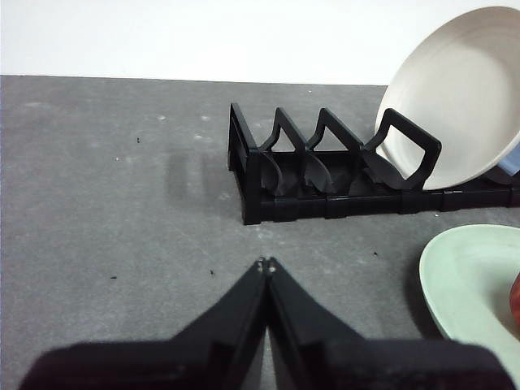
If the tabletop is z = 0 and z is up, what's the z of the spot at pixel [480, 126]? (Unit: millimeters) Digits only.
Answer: 89
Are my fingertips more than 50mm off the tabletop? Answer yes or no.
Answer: yes
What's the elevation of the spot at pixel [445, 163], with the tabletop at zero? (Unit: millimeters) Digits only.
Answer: 48
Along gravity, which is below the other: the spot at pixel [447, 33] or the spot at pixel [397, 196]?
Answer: spot at pixel [397, 196]
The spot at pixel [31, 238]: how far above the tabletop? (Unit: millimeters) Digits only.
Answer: 0
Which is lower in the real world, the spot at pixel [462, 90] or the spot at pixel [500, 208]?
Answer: spot at pixel [500, 208]
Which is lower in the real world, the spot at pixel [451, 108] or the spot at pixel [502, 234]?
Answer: spot at pixel [502, 234]
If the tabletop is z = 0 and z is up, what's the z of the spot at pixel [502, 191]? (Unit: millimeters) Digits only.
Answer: 20
